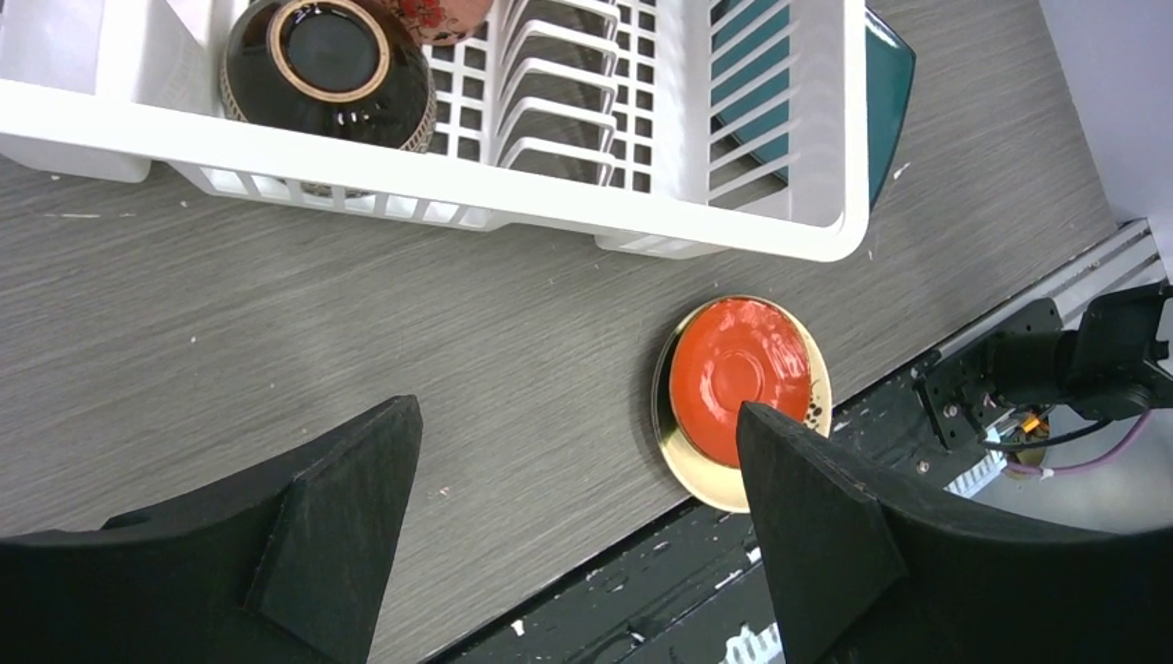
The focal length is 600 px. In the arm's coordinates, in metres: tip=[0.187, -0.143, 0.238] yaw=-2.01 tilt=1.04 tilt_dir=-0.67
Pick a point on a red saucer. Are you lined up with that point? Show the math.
Red saucer: at (739, 358)
Spot straight below the gripper: (440, 409)
Gap right in the image ≈ 0.203 m
Gap up in the image ≈ 0.036 m
Image right, in the arm's axes = (cos(yaw), sin(yaw)) = (cos(-2.01), sin(-2.01)) = (-0.425, -0.905)
Image up, in the arm's axes = (-sin(yaw), cos(yaw)) = (0.905, -0.425)
Move = gap right × image right + gap up × image up = 0.203 × (-0.425, -0.905) + 0.036 × (0.905, -0.425) = (-0.054, -0.199) m
Goal = tip + move = (0.187, -0.143) + (-0.054, -0.199) = (0.133, -0.342) m
Length of the move = √((-0.054)² + (-0.199)²) = 0.206 m
Lined up (within 0.02 m)? 0.206 ≥ 0.02, so no
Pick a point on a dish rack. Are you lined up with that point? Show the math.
Dish rack: at (645, 199)
Spot straight below the gripper: (440, 409)
Gap right in the image ≈ 0.059 m
Gap up in the image ≈ 0.086 m
Image right, in the arm's axes = (cos(yaw), sin(yaw)) = (cos(-2.01), sin(-2.01)) = (-0.425, -0.905)
Image up, in the arm's axes = (-sin(yaw), cos(yaw)) = (0.905, -0.425)
Move = gap right × image right + gap up × image up = 0.059 × (-0.425, -0.905) + 0.086 × (0.905, -0.425) = (0.053, -0.090) m
Goal = tip + move = (0.187, -0.143) + (0.053, -0.090) = (0.240, -0.233) m
Length of the move = √(0.053² + (-0.090)²) = 0.104 m
Lined up (within 0.02 m)? 0.104 ≥ 0.02, so no
